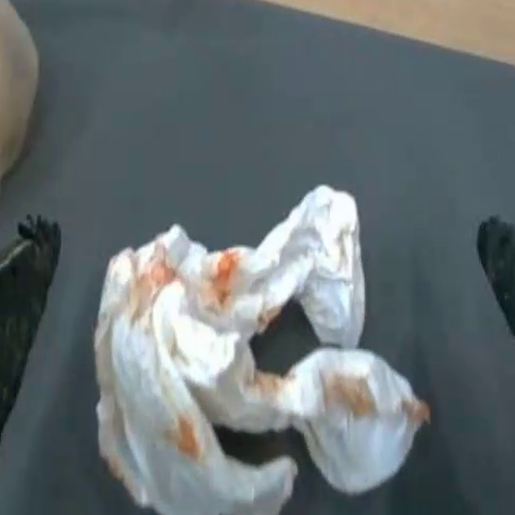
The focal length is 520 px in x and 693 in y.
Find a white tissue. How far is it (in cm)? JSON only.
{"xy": [171, 335], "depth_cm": 10.9}
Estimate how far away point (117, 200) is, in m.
0.158
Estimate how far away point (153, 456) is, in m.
0.106
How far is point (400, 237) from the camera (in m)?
0.163
